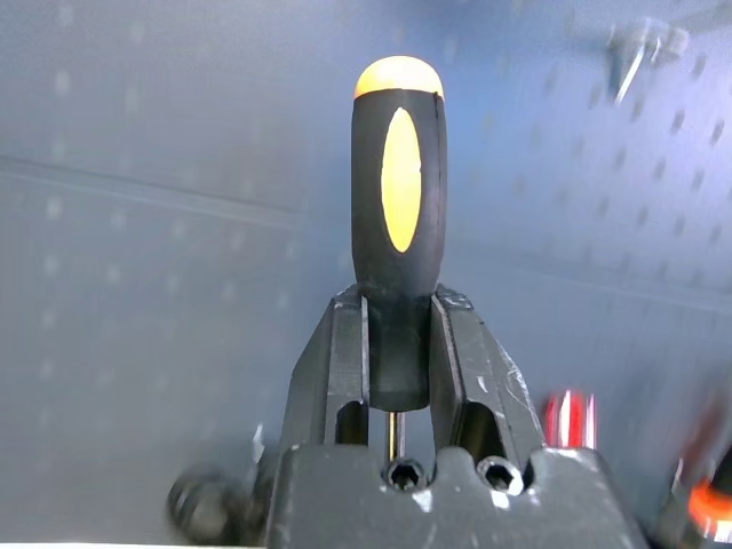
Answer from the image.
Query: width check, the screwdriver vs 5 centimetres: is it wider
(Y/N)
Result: N
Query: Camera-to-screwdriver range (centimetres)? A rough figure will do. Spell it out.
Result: ten centimetres
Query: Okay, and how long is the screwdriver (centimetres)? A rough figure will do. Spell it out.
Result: eight centimetres
